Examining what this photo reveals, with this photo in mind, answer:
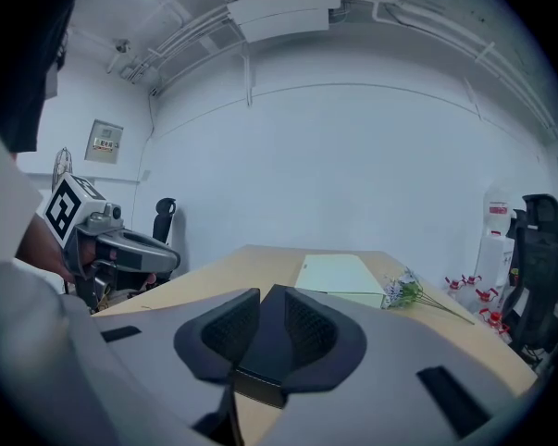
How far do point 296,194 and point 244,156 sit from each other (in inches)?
21.85

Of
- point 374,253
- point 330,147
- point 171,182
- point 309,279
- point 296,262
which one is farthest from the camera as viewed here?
point 171,182

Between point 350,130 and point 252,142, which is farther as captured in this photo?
point 252,142

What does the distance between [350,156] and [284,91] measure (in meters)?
0.84

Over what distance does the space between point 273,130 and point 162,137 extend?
168.3 cm

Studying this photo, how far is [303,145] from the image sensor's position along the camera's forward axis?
0.97 m

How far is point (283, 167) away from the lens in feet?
3.34

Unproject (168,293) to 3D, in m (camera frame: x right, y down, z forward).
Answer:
(-0.352, 0.231, 0.351)

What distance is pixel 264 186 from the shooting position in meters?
1.07

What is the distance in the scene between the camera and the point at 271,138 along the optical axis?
1025mm

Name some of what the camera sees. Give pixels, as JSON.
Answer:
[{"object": "dark lid", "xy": [263, 352]}]

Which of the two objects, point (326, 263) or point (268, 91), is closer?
point (326, 263)

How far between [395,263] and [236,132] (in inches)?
60.07

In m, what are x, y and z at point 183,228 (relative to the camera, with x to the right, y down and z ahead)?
(-1.030, 0.060, 1.334)

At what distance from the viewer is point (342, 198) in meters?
0.93

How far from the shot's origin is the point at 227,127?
112.4cm

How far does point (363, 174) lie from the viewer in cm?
87.8

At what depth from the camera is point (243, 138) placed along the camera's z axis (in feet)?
3.57
